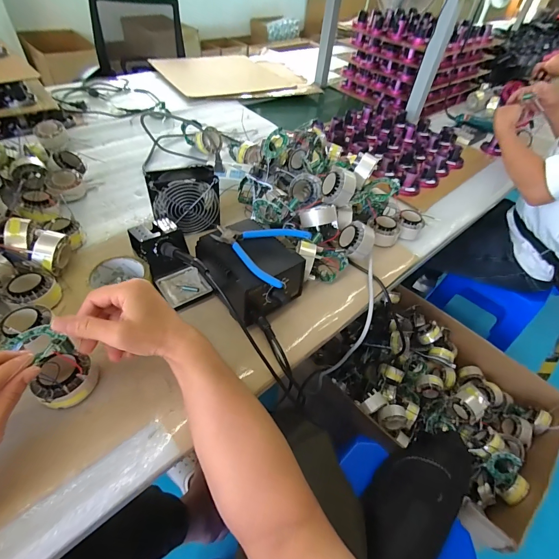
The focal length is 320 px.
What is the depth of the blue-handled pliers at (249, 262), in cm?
47.7
